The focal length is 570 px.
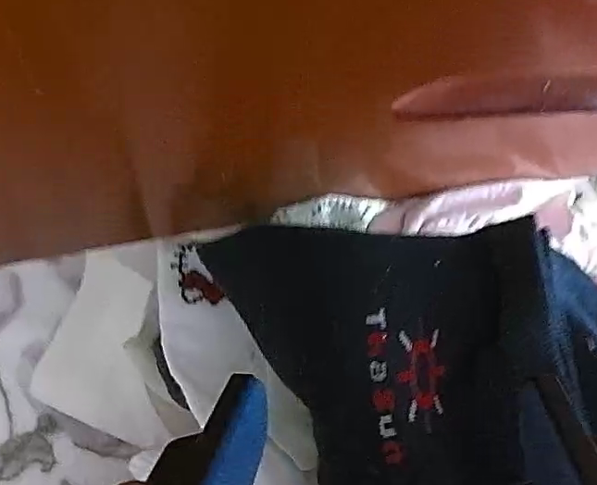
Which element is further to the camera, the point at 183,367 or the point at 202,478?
the point at 183,367

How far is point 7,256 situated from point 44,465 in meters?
0.149

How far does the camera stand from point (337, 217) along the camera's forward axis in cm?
18.3

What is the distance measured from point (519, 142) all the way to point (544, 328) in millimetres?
61

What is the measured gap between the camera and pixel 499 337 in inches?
6.23

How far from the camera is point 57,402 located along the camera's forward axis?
0.901 ft

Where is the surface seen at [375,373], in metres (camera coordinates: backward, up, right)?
(-0.150, -0.035, 0.020)

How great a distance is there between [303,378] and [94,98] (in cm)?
9.5

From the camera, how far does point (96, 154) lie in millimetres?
126

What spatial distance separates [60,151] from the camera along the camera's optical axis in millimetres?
121

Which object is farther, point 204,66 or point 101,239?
point 101,239

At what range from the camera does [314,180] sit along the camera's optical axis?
0.559ft

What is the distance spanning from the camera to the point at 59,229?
6.34 inches

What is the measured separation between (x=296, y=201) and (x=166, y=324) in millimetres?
64

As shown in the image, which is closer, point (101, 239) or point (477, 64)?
point (477, 64)

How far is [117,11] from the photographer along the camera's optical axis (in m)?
0.084

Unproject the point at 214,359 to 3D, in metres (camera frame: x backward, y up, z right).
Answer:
(-0.190, -0.039, -0.029)

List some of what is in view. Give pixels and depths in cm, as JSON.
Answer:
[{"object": "navy sock", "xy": [437, 356], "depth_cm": 15.5}]
